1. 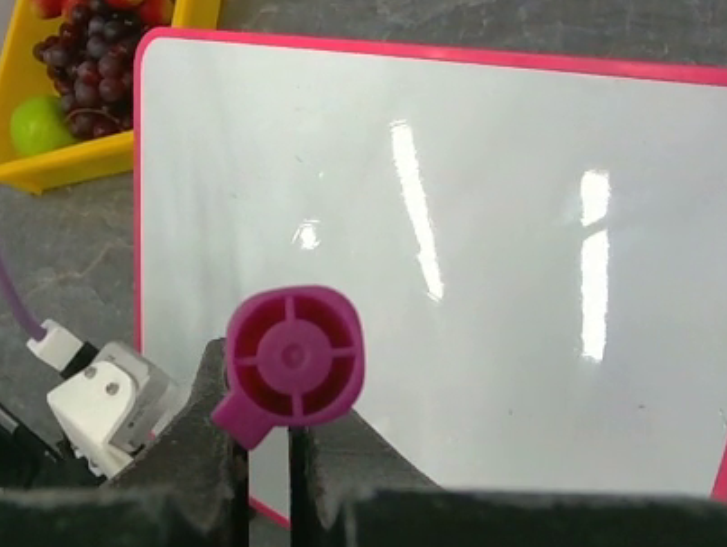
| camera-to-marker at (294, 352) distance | 9.0 centimeters |
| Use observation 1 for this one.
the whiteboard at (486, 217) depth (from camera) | 30.3 centimeters |
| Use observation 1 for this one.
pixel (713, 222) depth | 26.1 centimeters |
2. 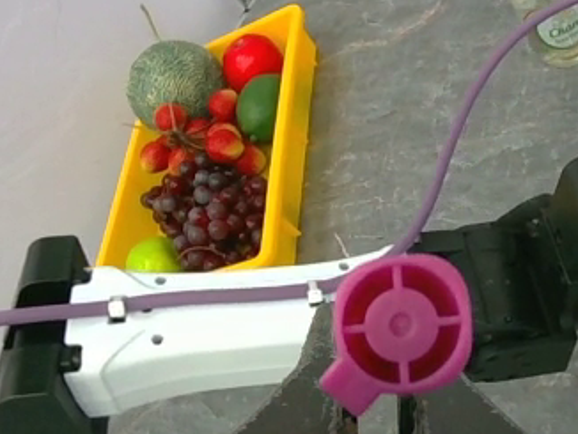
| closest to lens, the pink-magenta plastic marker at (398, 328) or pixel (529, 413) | the pink-magenta plastic marker at (398, 328) |
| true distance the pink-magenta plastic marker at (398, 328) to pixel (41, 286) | 31.2 centimeters |
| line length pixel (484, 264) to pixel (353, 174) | 38.5 centimeters |
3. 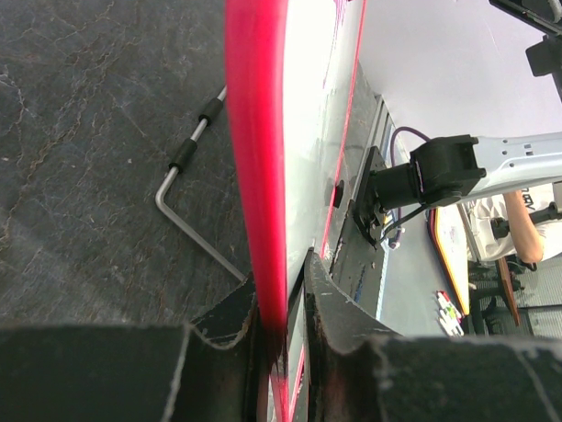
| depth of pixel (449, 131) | 78.3 centimeters |
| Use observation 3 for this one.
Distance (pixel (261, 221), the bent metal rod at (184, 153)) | 20.4 centimeters |
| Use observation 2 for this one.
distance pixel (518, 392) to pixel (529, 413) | 1.9 centimeters |
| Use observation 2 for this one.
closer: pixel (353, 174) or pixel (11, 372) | pixel (11, 372) |
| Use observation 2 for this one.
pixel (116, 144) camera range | 100.4 centimeters |
